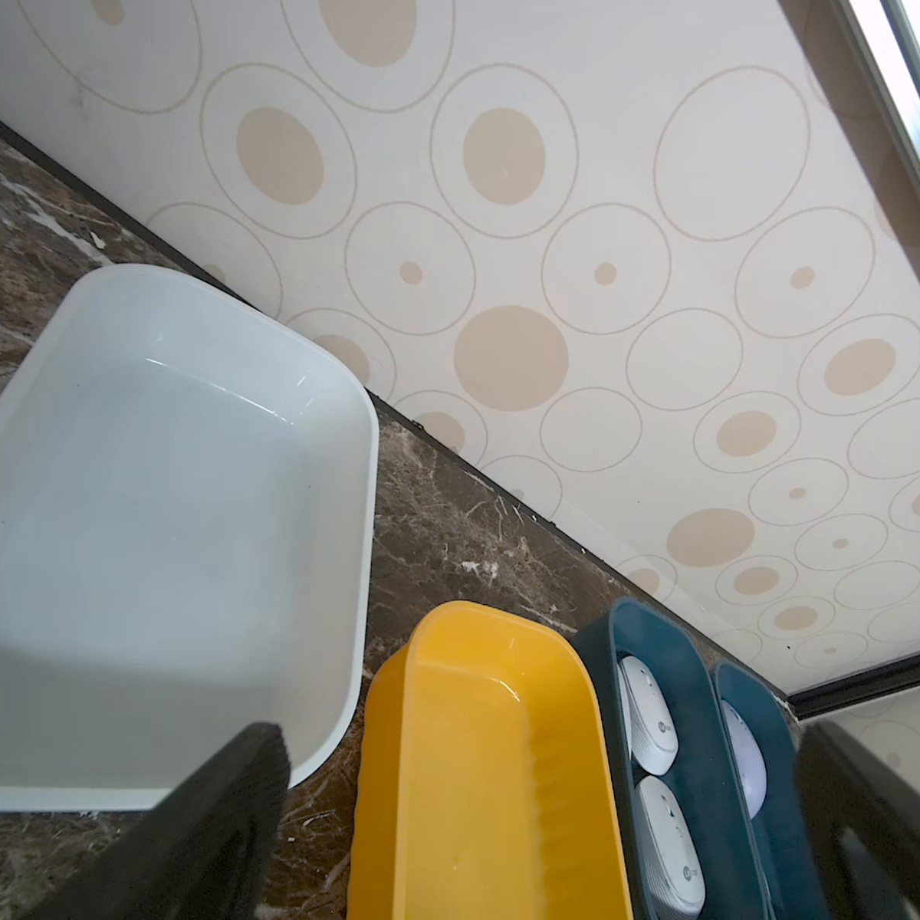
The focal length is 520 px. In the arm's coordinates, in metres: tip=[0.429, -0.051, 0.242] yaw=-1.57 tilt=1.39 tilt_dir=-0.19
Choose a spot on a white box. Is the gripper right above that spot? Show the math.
White box: pixel (125, 510)
Going straight down, the gripper lands at: (118, 918)
Gap right in the image ≈ -0.080 m
Gap up in the image ≈ 0.149 m
Image right, in the arm's axes = (cos(yaw), sin(yaw)) = (cos(-1.57), sin(-1.57)) = (0.001, -1.000)
Image up, in the arm's axes = (-sin(yaw), cos(yaw)) = (1.000, 0.001)
Move = gap right · image right + gap up · image up = -0.080 · (0.001, -1.000) + 0.149 · (1.000, 0.001) = (0.149, 0.080) m
Target = tip + move = (0.429, -0.051) + (0.149, 0.080) = (0.578, 0.029) m
Length of the move = √(0.149² + 0.080²) = 0.169 m
Lined up (within 0.02 m)? 0.169 ≥ 0.02, so no
